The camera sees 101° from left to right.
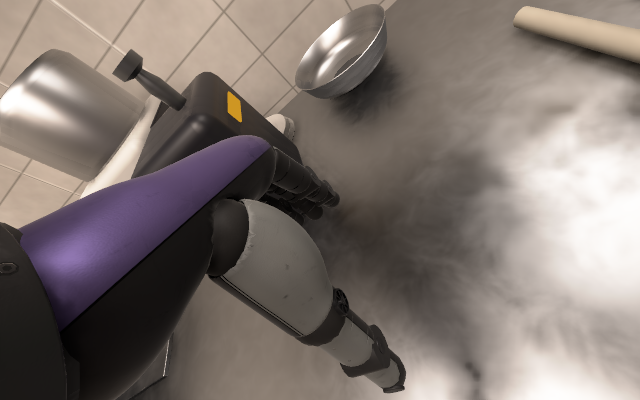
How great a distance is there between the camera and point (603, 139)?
0.321 meters

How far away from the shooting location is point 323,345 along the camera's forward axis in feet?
0.552

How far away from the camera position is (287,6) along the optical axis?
0.793 m

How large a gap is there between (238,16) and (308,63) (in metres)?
0.245

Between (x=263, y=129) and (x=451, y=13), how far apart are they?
20.07 inches

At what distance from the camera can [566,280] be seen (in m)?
0.284

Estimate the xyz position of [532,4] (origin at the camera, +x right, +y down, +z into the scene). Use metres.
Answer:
(0.387, -0.356, 0.479)

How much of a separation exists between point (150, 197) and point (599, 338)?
38.8 cm

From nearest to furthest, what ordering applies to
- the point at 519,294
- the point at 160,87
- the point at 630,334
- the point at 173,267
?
the point at 173,267 → the point at 630,334 → the point at 519,294 → the point at 160,87

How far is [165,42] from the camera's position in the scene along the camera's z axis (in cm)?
77.9

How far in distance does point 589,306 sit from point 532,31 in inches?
17.11

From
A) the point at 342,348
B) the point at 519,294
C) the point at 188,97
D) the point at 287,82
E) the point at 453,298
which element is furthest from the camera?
the point at 287,82

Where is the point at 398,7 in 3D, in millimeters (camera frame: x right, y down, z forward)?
(228, -559, 764)

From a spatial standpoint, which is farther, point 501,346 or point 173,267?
point 501,346

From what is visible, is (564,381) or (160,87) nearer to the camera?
(564,381)

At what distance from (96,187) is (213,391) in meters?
0.500

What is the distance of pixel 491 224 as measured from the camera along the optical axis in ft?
1.160

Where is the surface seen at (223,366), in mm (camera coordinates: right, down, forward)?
(-195, 337, 532)

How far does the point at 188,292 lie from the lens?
0.326ft

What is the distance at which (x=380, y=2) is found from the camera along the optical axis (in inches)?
33.31

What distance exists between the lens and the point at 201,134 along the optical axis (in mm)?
402

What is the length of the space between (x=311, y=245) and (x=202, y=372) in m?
0.590

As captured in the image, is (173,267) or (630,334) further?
(630,334)
